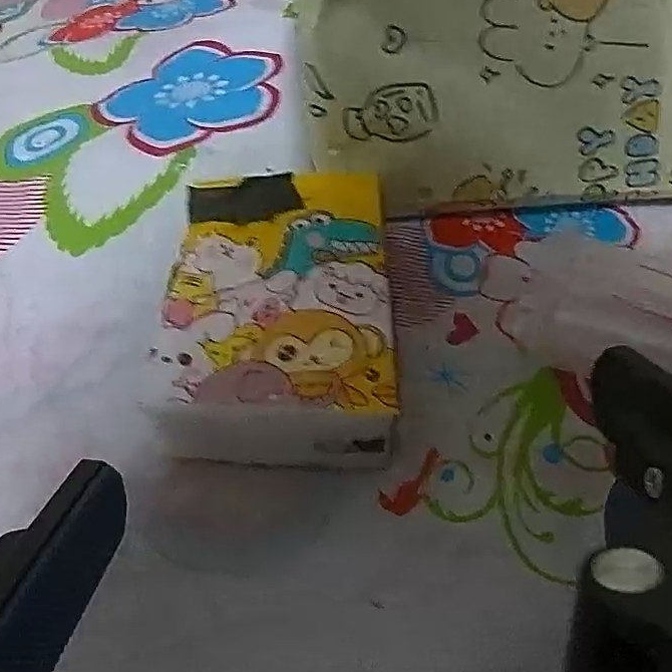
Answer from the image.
Q1. Fingers open to 3 cm. Is the yellow cartoon-print tissue pack narrow enough for them? Return JSON.
A1. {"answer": false}

Q2. Moving the yellow cartoon-print tissue pack horizontally to reach the pale yellow fabric storage bin @ (575,35): right or left? Return JSON.
A2. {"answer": "right"}

Q3. Which direction on screen, down or up, brings the yellow cartoon-print tissue pack to the pale yellow fabric storage bin @ (575,35)? Return JSON.
A3. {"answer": "up"}

